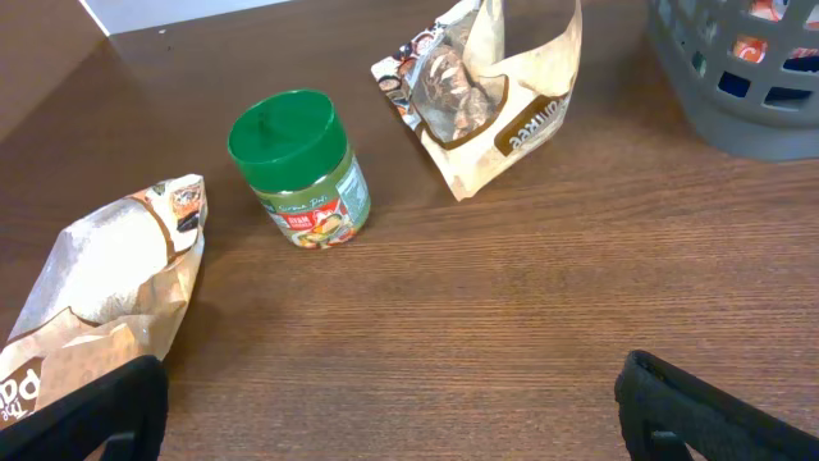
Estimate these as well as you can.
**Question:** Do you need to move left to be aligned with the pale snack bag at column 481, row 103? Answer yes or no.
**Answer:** no

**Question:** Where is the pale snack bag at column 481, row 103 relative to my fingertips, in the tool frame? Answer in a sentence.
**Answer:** It's 51 mm right, 24 mm up and 234 mm forward in the gripper's frame.

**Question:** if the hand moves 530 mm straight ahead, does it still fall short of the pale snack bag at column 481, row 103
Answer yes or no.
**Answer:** no

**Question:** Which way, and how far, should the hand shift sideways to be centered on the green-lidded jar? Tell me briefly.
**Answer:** 67 mm left, roughly.

